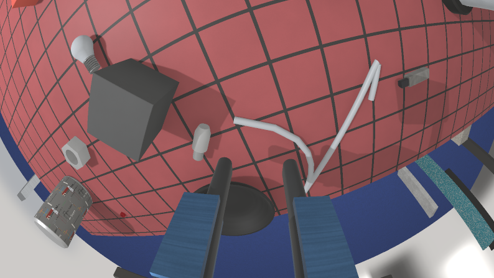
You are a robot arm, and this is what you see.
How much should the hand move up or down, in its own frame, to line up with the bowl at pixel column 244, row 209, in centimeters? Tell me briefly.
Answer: I'd say 10.7 cm down.
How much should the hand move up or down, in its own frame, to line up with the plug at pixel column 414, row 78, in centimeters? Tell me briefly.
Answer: I'd say 7.7 cm up.
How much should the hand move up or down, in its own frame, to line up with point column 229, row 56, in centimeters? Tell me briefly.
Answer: I'd say 8.2 cm up.
